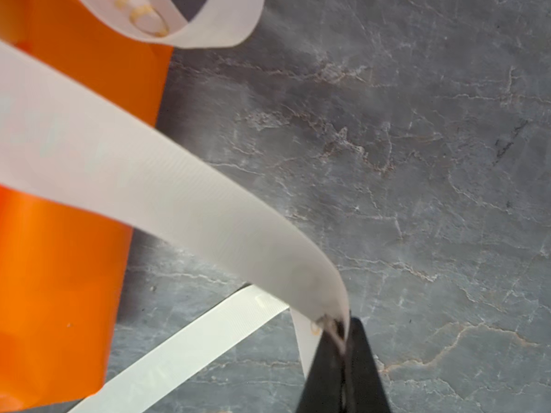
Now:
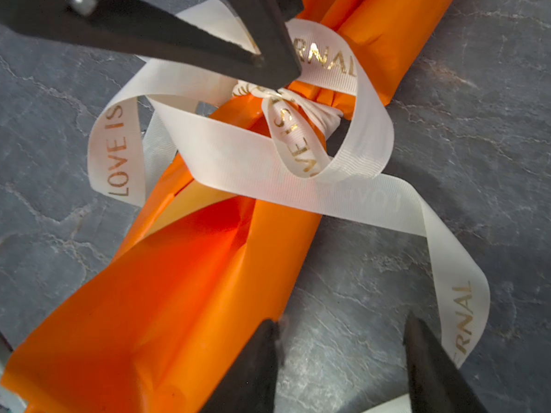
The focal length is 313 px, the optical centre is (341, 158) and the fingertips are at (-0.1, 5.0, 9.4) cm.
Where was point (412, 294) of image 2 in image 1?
[295, 148]
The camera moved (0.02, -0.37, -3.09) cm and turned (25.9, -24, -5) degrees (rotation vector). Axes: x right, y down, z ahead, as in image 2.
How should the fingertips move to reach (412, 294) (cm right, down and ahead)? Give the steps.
Match in image 1: (295, 148)
Lens distortion: small
Without the rotation = (295, 148) rotated by (-25.9, 24, 5) degrees = (427, 304)
Disparity in x = 427 - 412 = 15 px
Pixels from centre = 427 - 341 = 86 px
Depth = (focal length · move right - pixels from centre · move ahead) / disparity = (313 · 0.02 - 86 · (-3.09)) / 15 = (6.26 - (-265.74)) / 15 = 272 / 15 = 18.1 cm
Right of the camera ≈ 4.1 cm
Down from the camera ≈ 7.4 cm
From the fingertips = (right, down, depth) - fingertips = (4.1, 7.4, 18.1) - (-0.1, 5.0, 9.4) = (4.2, 2.4, 8.7) cm
Between the fingers? no
